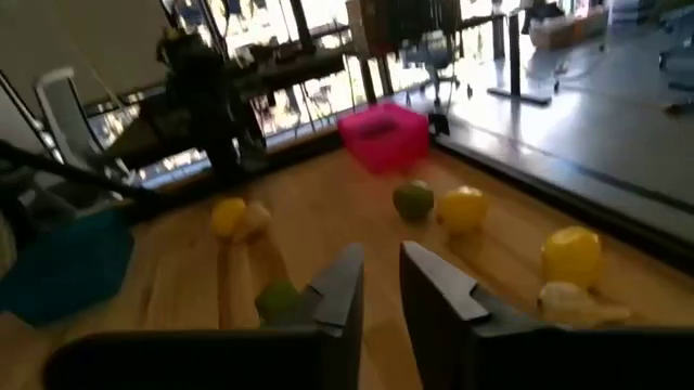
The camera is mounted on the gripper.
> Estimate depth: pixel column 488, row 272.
0.36 metres
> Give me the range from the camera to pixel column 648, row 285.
0.30 metres
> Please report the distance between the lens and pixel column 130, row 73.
2.43 metres
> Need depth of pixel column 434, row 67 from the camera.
3.78 metres
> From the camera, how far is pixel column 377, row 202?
0.53 metres
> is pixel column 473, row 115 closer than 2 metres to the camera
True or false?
false
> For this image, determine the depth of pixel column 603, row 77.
3.27 metres
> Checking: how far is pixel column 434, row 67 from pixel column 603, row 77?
1.58 metres
